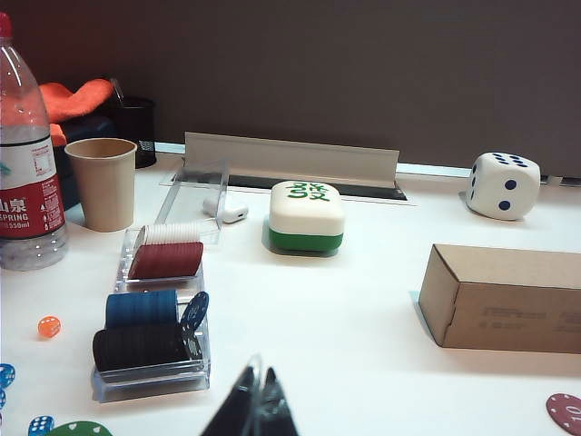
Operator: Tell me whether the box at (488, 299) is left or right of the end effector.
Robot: To bring the tool in line with the box at (488, 299), nudge it right.
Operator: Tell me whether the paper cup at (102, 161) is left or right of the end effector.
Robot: To bring the tool in line with the paper cup at (102, 161), nudge it left.
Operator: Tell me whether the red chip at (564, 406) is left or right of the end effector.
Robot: To bring the tool in line with the red chip at (564, 406), nudge it right.
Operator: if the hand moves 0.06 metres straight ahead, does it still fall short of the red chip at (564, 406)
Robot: yes
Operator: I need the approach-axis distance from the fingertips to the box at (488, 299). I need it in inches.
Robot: In the pointing direction, the distance still to close between the jaws and the box at (488, 299) is 7.9 inches.
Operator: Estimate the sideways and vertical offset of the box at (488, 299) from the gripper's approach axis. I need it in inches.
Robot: To center the box at (488, 299) on the tool axis, the gripper moves 6.4 inches to the right and 5.6 inches down.
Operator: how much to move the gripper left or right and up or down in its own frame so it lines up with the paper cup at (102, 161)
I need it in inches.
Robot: The sideways and vertical offset from the gripper's axis to the paper cup at (102, 161) is 7.9 inches to the left and 3.1 inches down.
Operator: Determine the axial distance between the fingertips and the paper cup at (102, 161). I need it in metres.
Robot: The approach depth from the fingertips to the paper cup at (102, 161) is about 0.346 metres.
